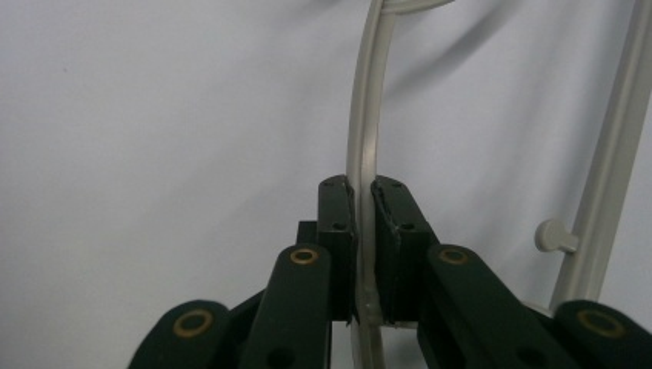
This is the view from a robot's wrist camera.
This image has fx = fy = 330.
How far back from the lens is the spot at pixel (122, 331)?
126 mm.
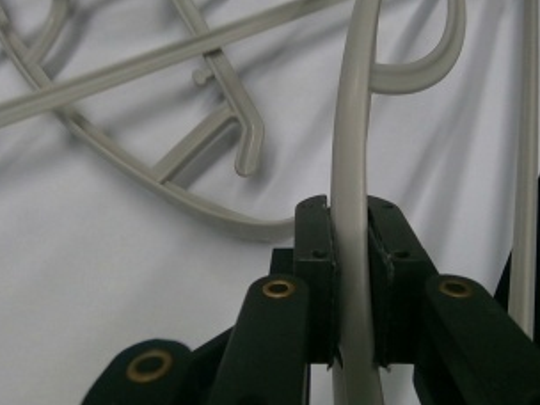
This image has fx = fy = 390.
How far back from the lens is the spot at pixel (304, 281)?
78 mm.
